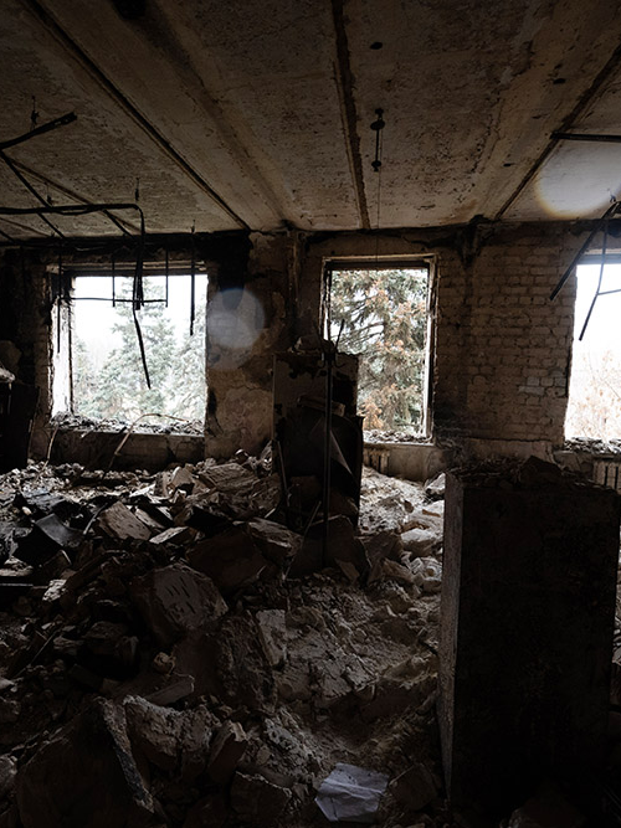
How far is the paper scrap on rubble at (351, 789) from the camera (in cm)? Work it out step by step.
Opposite edges: (316, 792), (386, 792)
Physical span ~ 24.1 cm
Span in the image = 386 - 316 = 70 px
Focal length ~ 480 px
Depth = focal length * physical span / span in the image = 480 * 24.1 / 70 = 165.3 cm
